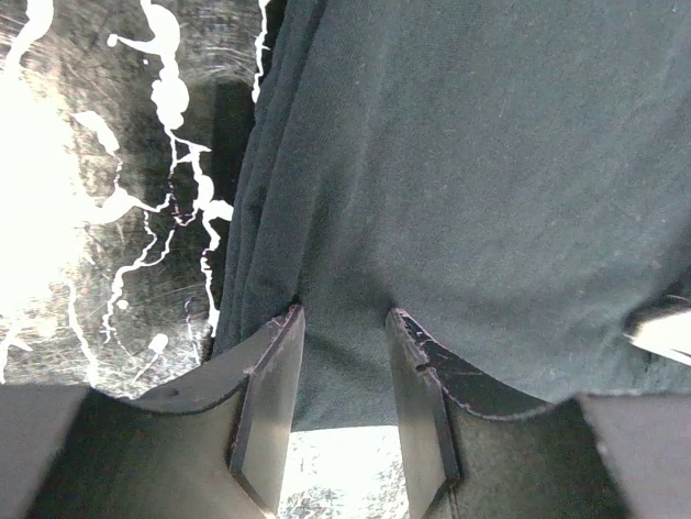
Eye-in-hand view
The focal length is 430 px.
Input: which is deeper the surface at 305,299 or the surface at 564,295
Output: The surface at 564,295.
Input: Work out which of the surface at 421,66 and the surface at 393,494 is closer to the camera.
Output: The surface at 421,66.
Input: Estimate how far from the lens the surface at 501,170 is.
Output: ~15.6 cm.
